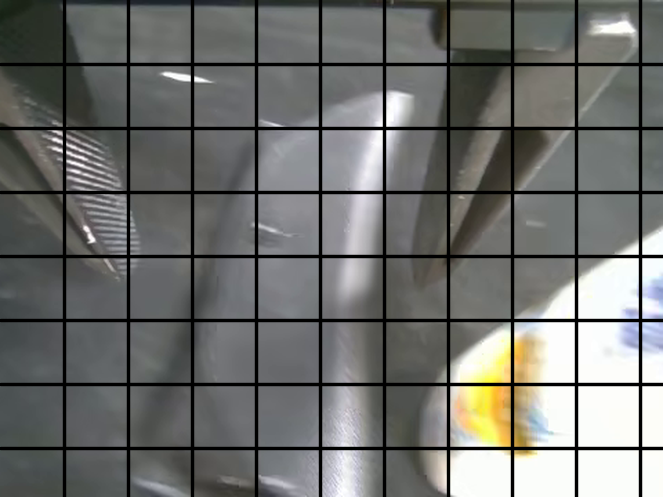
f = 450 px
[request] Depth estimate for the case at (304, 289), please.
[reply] 0.138 meters
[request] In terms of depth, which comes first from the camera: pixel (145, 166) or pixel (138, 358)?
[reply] Pixel (138, 358)
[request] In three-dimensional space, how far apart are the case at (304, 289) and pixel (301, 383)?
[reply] 0.029 meters
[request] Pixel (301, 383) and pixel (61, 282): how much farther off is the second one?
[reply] 0.038 meters
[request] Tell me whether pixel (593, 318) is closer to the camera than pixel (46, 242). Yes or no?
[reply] Yes
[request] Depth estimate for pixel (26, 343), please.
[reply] 0.148 meters
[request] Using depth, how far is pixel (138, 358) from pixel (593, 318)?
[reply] 0.136 meters
